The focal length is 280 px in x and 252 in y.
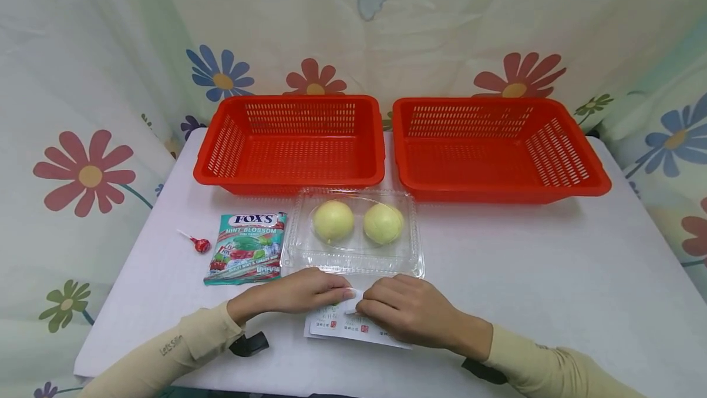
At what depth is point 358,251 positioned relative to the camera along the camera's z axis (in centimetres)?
53.1

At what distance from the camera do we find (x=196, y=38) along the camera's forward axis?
0.53m

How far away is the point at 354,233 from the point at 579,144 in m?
0.45

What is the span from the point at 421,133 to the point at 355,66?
0.23 metres

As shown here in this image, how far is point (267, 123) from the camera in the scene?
0.67 meters

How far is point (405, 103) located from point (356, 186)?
0.25 m

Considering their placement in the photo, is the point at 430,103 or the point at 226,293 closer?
the point at 226,293

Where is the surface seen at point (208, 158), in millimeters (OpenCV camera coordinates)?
(-279, -87, 518)

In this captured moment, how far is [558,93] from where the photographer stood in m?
0.63

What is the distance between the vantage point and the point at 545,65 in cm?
57.5

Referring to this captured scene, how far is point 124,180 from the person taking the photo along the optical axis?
0.53 meters

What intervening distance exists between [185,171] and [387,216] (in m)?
0.49

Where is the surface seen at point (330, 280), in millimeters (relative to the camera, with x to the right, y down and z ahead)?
(-33, 126, 386)

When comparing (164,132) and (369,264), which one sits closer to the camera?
(369,264)

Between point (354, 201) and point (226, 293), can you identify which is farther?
point (354, 201)

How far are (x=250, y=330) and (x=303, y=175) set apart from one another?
1.155 feet

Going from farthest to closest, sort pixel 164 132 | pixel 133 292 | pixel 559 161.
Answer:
pixel 164 132 → pixel 559 161 → pixel 133 292

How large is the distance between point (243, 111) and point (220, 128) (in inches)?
4.28

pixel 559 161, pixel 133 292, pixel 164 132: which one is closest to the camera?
pixel 133 292

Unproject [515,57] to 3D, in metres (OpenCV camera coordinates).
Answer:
(0.310, -0.300, 0.569)

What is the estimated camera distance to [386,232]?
47.6 cm

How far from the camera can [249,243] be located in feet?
1.64

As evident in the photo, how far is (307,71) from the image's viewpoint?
1.978 ft
